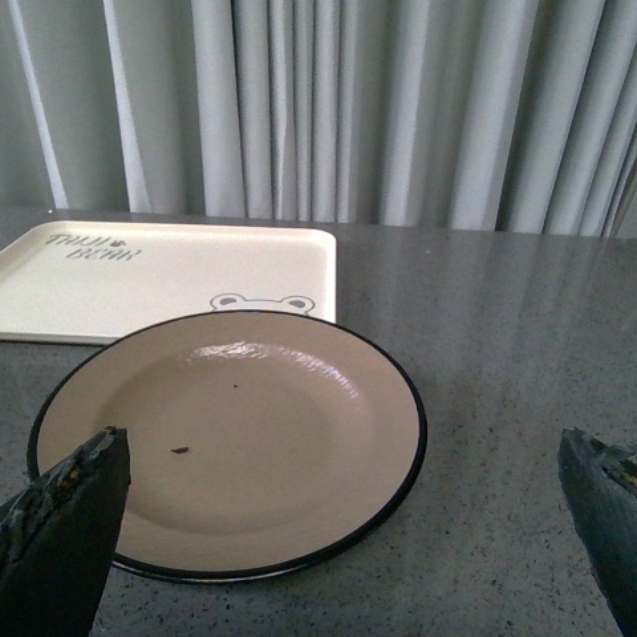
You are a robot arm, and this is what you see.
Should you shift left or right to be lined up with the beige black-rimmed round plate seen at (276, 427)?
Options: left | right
left
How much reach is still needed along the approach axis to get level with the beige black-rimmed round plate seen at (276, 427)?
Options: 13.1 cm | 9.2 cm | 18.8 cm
18.8 cm
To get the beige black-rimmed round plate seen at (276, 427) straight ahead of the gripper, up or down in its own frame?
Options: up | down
down
